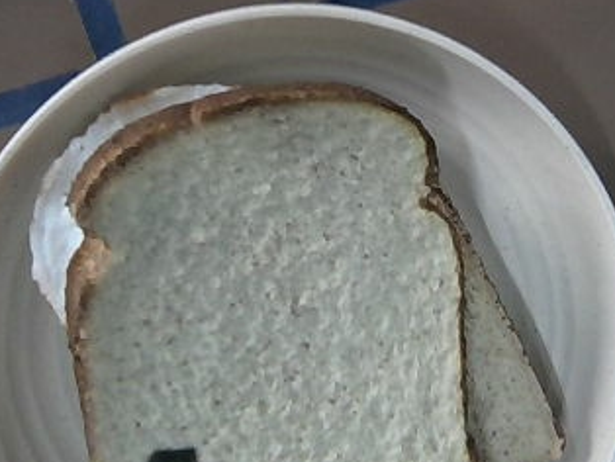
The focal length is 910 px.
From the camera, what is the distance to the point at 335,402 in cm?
25.4

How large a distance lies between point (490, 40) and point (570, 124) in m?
0.037

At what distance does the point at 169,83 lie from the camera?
0.836ft

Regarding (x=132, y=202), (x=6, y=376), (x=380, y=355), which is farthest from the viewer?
(x=6, y=376)

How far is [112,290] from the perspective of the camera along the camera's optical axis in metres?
0.235

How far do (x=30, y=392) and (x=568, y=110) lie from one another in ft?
0.600

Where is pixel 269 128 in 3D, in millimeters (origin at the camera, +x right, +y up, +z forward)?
(-10, 27, 234)

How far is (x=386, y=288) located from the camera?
9.81 inches

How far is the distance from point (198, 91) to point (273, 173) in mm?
34

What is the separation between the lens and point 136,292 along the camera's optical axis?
236 millimetres

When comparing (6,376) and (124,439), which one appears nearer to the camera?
(124,439)

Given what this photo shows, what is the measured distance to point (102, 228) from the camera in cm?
23.1

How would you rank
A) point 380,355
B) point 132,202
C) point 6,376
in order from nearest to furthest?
point 132,202
point 380,355
point 6,376

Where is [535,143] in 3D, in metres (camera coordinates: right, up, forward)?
(0.066, 0.025, 0.256)

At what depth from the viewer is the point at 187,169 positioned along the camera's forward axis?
0.758 ft

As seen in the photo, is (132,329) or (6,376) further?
(6,376)

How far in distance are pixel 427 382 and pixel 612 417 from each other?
0.062 m

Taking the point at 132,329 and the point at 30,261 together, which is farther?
the point at 30,261

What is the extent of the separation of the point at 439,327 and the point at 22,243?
120 millimetres

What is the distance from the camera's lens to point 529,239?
27.3 centimetres

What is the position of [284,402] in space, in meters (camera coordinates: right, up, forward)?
(-0.006, -0.046, 0.251)

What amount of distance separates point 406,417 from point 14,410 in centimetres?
11.4

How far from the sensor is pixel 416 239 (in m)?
0.248
